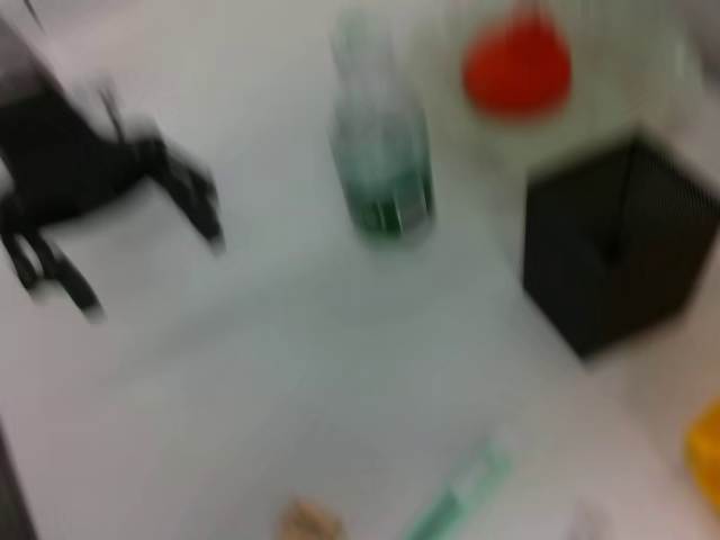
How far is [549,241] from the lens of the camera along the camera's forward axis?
391mm

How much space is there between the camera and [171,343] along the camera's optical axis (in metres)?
0.484

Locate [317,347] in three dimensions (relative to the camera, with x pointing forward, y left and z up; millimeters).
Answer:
(462, 34, -51)

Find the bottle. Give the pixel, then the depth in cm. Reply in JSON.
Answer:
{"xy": [383, 169], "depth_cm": 44.7}

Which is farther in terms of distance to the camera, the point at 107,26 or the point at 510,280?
the point at 107,26

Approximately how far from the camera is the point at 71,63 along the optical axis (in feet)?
2.587

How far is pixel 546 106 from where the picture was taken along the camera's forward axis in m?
0.570

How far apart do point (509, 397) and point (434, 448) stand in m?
0.056

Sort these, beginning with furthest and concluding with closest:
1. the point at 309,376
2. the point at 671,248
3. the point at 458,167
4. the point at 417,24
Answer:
the point at 417,24
the point at 458,167
the point at 309,376
the point at 671,248

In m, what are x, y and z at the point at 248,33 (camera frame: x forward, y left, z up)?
(0.766, 0.134, 0.266)

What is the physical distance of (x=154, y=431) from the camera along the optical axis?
0.440 metres

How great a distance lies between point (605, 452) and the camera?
0.384 m

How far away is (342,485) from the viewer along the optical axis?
0.396 metres

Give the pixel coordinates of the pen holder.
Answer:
(613, 241)

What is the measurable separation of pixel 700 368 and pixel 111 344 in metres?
0.390

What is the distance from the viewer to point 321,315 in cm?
47.9

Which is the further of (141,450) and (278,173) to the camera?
(278,173)

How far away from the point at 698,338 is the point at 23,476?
16.94 inches

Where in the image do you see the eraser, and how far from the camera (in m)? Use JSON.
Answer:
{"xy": [309, 521], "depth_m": 0.386}

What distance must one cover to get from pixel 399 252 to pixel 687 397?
214 millimetres
